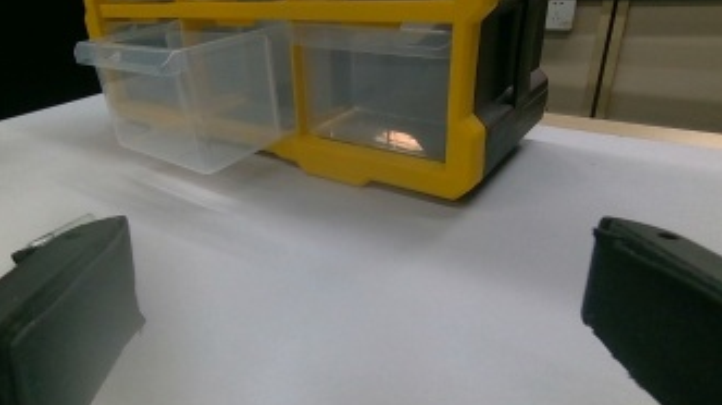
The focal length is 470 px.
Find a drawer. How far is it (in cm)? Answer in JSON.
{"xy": [185, 94], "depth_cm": 28.0}
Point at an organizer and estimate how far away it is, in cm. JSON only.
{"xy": [399, 72], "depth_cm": 28.9}
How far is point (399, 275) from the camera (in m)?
0.24
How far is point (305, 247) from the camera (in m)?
0.27
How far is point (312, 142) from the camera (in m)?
0.34
